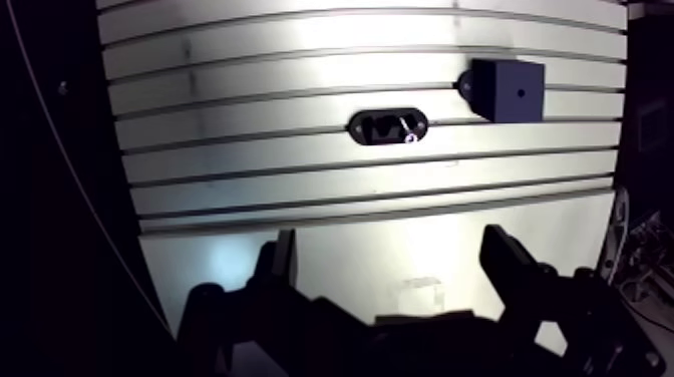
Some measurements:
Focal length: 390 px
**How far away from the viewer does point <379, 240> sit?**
54.9 cm

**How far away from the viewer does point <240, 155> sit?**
49.7 cm

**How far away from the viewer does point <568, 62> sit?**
46.5 cm

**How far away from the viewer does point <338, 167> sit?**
51.4 cm

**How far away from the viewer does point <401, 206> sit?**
53.9 cm

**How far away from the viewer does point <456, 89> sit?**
47.8 cm

